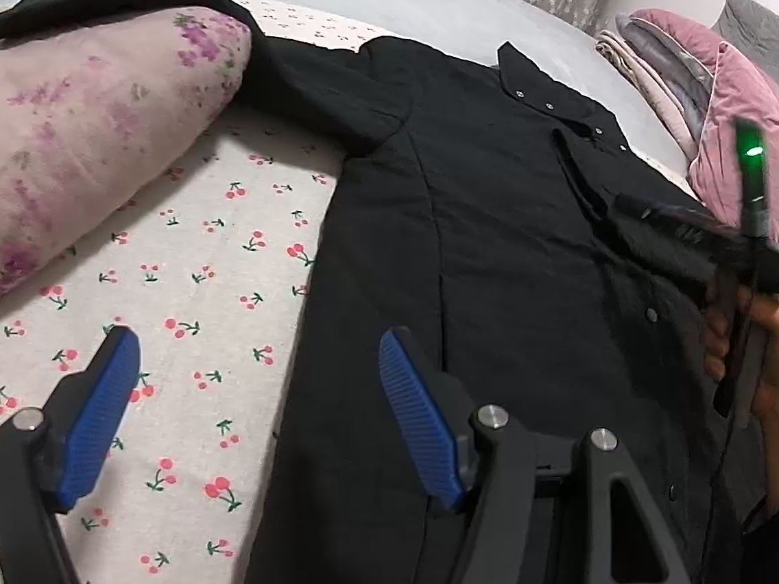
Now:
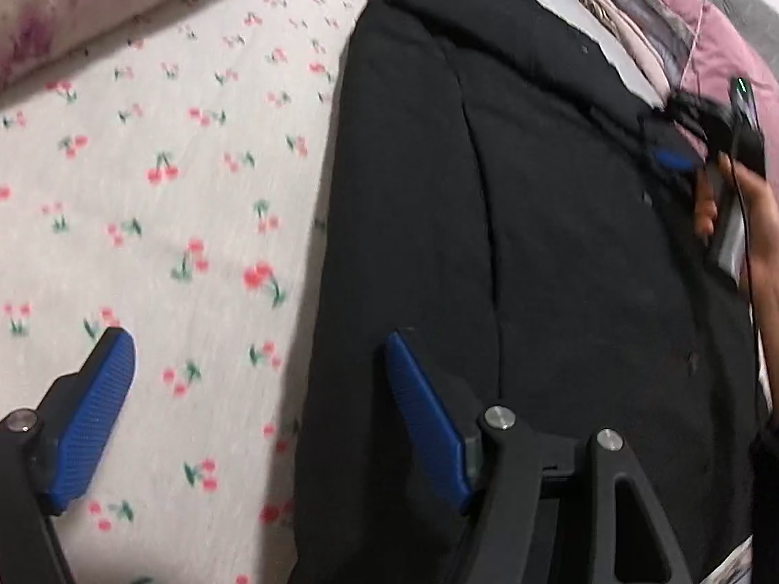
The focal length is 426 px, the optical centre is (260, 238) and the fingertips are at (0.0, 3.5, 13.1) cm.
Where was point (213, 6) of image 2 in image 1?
[198, 176]
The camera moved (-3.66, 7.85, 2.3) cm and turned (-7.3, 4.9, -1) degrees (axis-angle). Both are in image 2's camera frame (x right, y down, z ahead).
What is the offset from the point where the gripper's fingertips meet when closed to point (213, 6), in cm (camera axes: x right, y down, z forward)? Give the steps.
Same point in image 1: (198, 176)
Lens distortion: too large to triangulate
Estimated depth: about 25.5 cm
Right of the camera: about -3.2 cm
Down from the camera: about -15.7 cm
From the fingertips = (right, down, depth) - fingertips = (-3.2, -15.7, 25.5) - (0.0, 3.5, 13.1) = (-3.2, -19.2, 12.4) cm
Is that point where the fingertips would close? no
